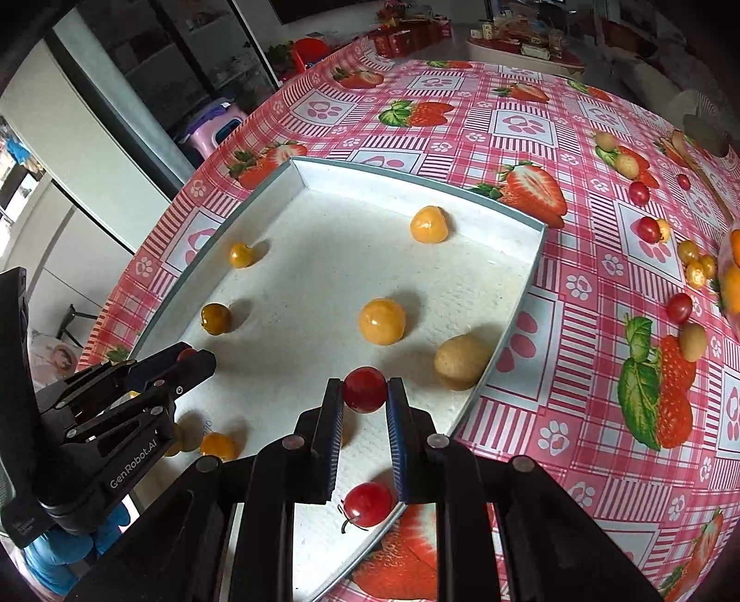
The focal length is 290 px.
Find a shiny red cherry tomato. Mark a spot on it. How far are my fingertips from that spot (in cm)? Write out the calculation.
Where the fingertips would meet: pixel (364, 395), depth: about 12.9 cm
Shiny red cherry tomato: pixel (366, 387), depth: about 12.4 cm
Forward = object depth - fingertip depth = 12.4 - 12.9 = -0.5 cm
Right of the fingertips: about 0.0 cm
Down from the fingertips: about -0.5 cm
Total distance = sqrt(forward^2 + right^2 + down^2) = sqrt((-0.5)^2 + 0.0^2 + (-0.5)^2) = 0.7 cm
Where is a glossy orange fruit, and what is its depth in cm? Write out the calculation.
Pixel: (381, 320)
Edges: (358, 321), (405, 321)
Span in the image = 405 - 358 = 47 px
True span: about 2.4 cm
Distance = focal length * true span / span in the image = 290 * 2.4 / 47 = 14.8 cm
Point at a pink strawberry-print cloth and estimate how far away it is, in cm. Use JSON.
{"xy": [548, 404], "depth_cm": 12.2}
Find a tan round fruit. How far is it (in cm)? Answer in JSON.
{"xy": [461, 360], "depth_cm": 12.0}
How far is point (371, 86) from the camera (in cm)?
33.6
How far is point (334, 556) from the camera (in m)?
0.11
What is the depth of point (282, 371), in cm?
16.5
